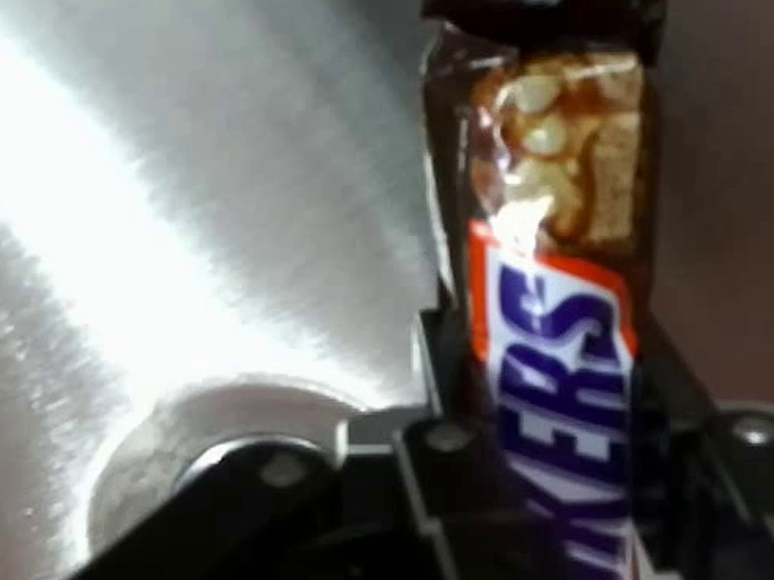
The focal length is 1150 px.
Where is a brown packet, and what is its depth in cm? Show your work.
Location: (538, 58)
Endpoints: (449, 293), (648, 293)
Apparent size = 648 - 449 = 199 px
Actual size ≈ 2.5 cm
Distance = focal length * actual size / apparent size = 1150 * 2.5 / 199 = 14.4 cm
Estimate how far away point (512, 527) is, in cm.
10.0
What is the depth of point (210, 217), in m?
0.19
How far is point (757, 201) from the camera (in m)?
0.18
